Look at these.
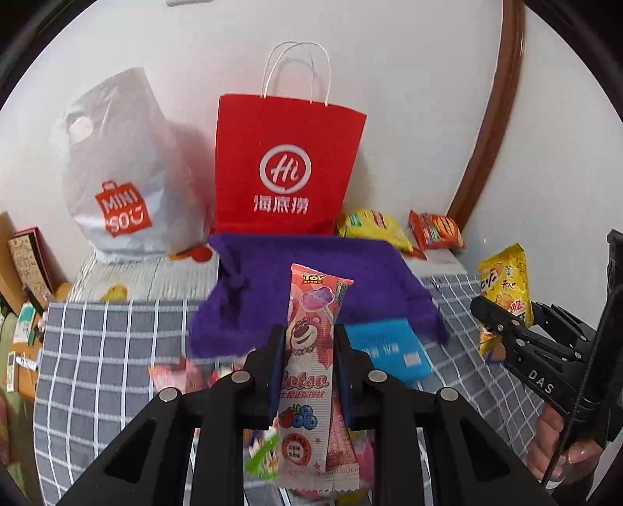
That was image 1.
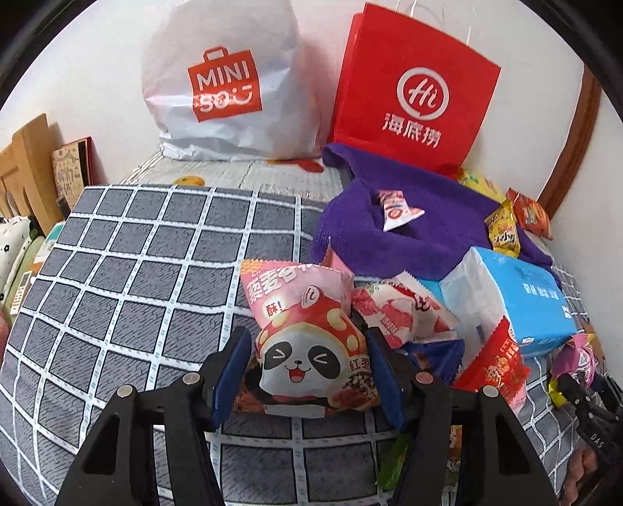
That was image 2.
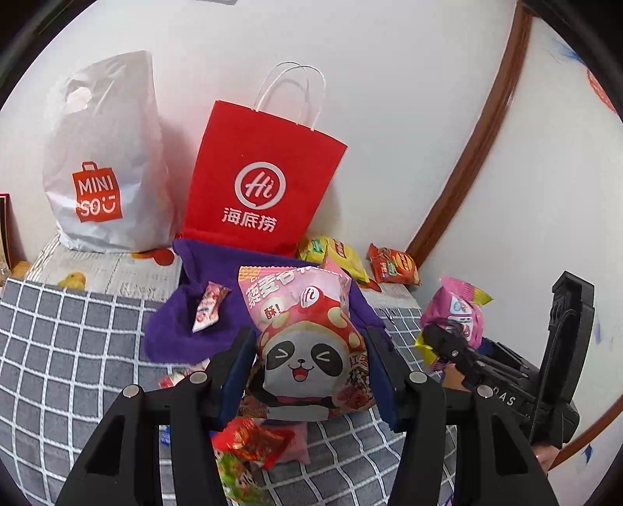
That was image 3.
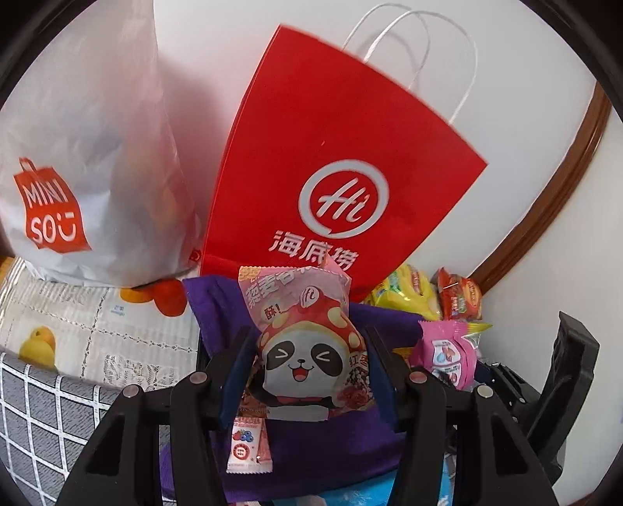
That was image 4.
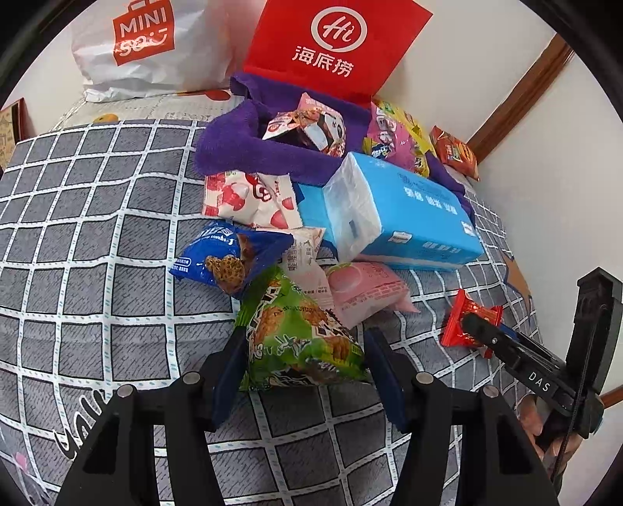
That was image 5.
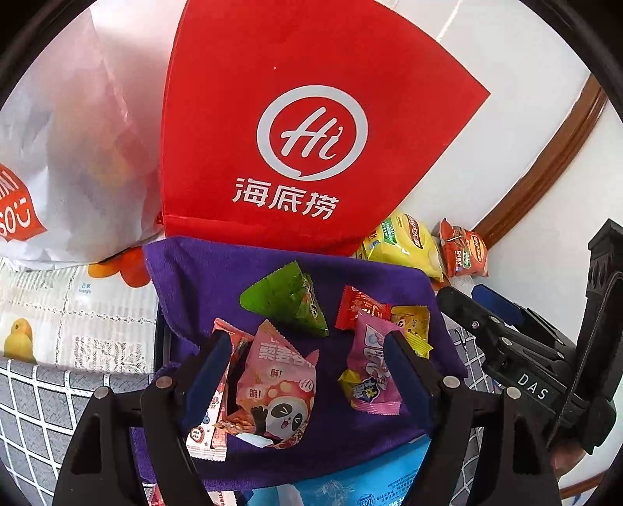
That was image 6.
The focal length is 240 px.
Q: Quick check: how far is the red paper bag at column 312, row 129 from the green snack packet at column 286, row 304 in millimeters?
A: 144 millimetres.
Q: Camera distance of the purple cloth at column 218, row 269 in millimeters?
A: 218 millimetres.
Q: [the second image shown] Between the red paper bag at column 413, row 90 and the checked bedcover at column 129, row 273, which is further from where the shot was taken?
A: The red paper bag.
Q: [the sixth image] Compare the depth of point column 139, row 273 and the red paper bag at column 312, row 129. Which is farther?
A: Point column 139, row 273.
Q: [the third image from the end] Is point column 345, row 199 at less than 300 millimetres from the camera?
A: Yes.
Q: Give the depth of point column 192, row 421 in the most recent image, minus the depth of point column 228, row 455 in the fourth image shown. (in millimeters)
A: -74 millimetres.
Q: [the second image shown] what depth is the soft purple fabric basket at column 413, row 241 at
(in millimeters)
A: 171 millimetres.
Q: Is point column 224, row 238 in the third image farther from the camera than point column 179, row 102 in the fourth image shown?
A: Yes.
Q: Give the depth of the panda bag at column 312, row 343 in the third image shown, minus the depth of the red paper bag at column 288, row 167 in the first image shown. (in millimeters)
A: -266 millimetres.
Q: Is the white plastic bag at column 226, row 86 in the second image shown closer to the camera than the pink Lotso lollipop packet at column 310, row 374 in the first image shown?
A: No.
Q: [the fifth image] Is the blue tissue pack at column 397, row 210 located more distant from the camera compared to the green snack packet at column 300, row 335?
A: Yes.
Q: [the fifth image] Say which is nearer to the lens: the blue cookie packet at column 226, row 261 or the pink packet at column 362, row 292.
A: The blue cookie packet.
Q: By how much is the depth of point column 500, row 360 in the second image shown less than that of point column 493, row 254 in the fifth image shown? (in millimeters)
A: 256 millimetres.
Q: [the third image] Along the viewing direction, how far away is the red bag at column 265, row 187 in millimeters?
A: 379 millimetres.
